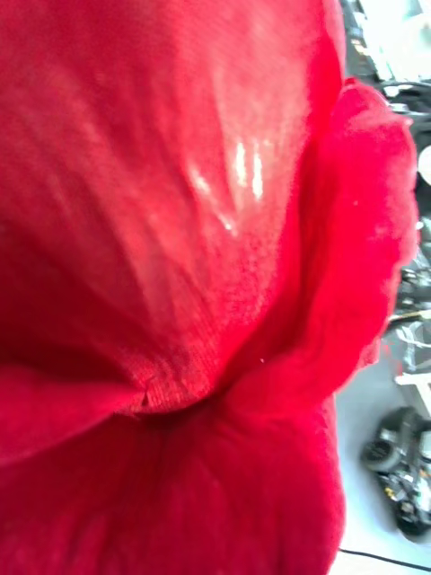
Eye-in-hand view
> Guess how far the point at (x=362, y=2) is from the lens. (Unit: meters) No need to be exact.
3.31 meters
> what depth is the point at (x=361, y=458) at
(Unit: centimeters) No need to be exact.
201 centimeters
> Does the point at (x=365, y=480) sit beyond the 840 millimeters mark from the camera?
yes
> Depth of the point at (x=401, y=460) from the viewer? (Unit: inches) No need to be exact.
77 inches
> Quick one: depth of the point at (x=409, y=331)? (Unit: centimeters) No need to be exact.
302 centimeters
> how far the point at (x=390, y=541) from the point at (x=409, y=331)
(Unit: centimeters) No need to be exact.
165 centimeters
